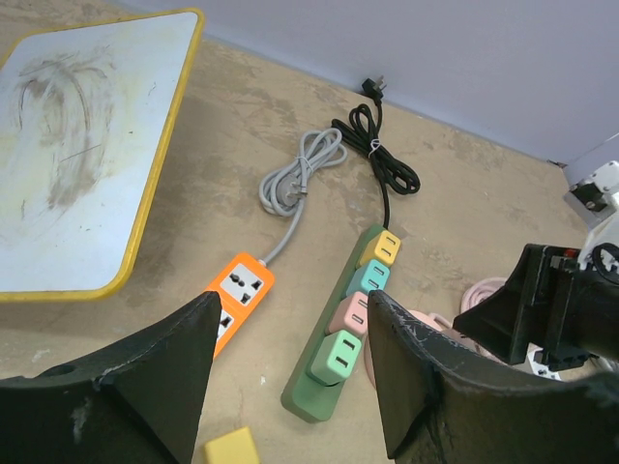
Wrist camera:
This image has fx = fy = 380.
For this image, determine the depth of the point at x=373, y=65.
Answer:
25.5 in.
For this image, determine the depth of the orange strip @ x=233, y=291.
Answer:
14.5 in.
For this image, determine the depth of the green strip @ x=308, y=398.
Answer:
13.9 in.
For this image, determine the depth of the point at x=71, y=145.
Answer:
11.7 in.
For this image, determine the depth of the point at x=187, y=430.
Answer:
4.2 in.
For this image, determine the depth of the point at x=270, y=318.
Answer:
15.9 in.
